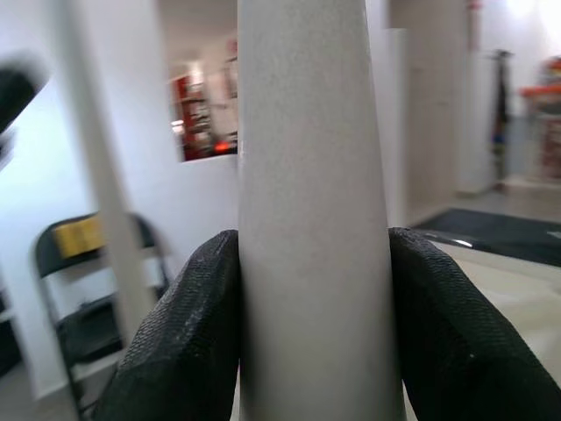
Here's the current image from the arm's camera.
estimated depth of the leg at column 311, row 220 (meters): 0.072
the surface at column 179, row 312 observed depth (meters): 0.060
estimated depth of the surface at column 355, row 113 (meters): 0.076
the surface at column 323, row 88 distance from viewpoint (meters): 0.075
